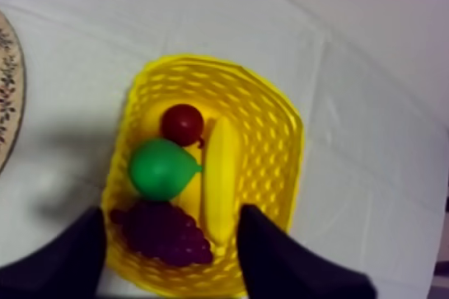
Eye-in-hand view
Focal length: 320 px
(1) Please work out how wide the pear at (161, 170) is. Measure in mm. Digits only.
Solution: 62
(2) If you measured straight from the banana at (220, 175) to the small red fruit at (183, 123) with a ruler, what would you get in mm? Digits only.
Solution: 71
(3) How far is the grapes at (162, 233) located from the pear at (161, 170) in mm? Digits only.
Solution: 62
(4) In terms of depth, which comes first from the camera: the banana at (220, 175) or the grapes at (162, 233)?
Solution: grapes
